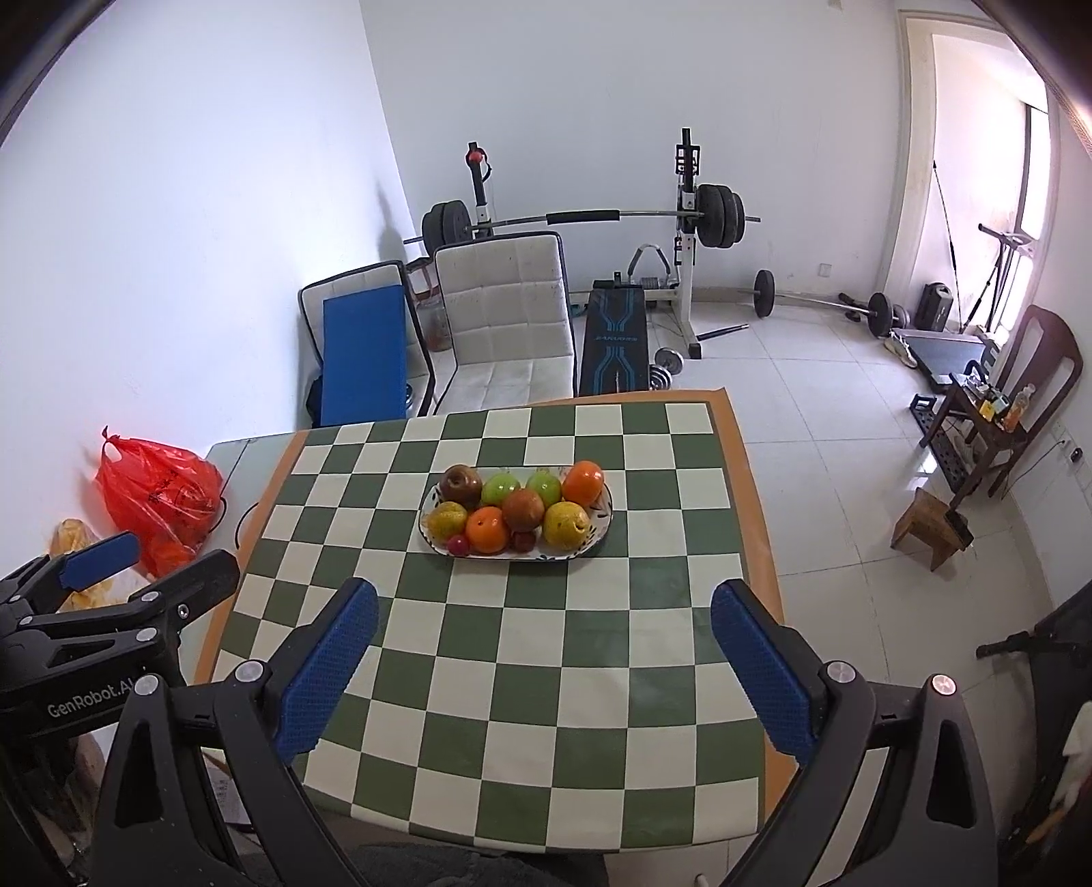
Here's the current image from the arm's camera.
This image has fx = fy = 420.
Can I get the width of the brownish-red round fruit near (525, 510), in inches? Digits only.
2.1
